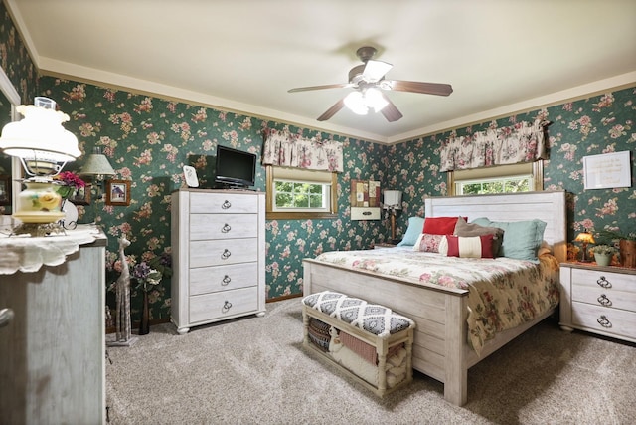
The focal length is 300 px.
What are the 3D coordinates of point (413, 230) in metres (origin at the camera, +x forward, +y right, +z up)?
(3.80, 1.24, -0.23)

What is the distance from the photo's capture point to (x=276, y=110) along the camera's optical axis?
12.7 ft

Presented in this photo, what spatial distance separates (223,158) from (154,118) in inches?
31.4

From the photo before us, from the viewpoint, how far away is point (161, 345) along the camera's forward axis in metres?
2.54

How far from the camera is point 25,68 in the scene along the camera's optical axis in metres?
2.23

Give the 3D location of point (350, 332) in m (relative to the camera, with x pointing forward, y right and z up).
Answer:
(2.00, 0.22, -0.81)

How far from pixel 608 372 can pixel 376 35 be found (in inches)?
115

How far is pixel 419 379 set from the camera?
2.00 m

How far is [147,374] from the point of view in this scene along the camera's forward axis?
2.07m

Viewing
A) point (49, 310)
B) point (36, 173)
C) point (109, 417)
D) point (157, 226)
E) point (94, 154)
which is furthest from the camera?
point (157, 226)

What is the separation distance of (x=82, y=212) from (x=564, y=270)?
463 cm

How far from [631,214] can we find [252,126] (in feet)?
13.4

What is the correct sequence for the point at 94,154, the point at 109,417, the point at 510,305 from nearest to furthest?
the point at 109,417 < the point at 510,305 < the point at 94,154

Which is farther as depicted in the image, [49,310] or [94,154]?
[94,154]

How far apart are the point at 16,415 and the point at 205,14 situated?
2.25 metres

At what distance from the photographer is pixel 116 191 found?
9.43 feet

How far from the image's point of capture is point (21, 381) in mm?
1006

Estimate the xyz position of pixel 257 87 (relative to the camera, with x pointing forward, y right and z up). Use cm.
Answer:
(313, -64, 133)

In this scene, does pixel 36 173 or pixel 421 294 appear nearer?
pixel 36 173

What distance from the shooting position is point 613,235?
2.74m

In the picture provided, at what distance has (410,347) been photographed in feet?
6.38

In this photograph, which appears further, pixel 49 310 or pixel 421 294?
pixel 421 294

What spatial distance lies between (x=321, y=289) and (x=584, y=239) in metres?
2.60
